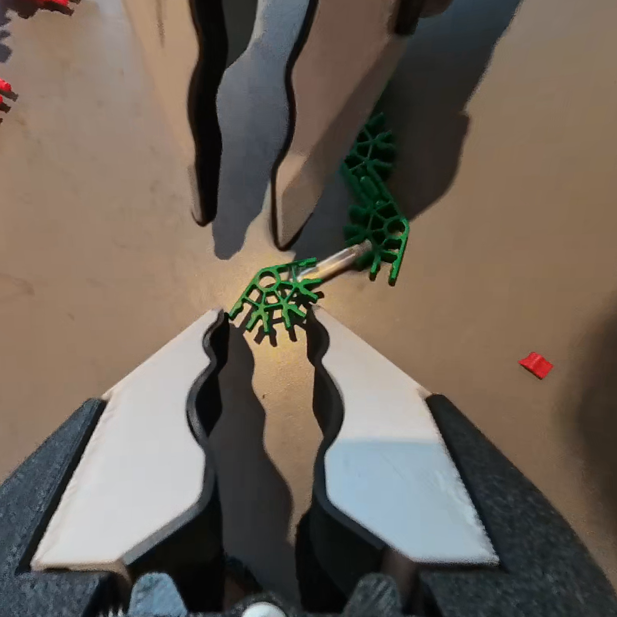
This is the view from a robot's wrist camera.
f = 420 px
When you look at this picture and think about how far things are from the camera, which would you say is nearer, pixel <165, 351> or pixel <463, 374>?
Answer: pixel <165, 351>
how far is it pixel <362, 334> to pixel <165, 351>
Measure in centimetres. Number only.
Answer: 7.9
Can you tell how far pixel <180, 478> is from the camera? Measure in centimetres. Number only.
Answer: 7.1
